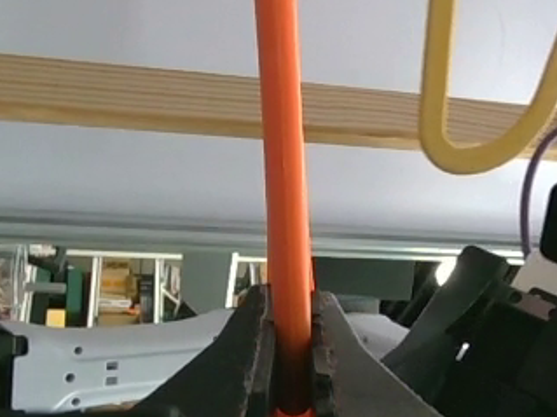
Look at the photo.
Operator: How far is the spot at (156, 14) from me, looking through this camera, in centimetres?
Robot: 61.3 cm
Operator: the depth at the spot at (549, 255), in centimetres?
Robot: 32.7 cm
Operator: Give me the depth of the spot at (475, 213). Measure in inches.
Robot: 36.1 in
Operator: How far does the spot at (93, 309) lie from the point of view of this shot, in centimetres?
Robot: 383.2 cm
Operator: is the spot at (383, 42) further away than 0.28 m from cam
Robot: yes
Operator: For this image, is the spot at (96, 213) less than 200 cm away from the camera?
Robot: yes
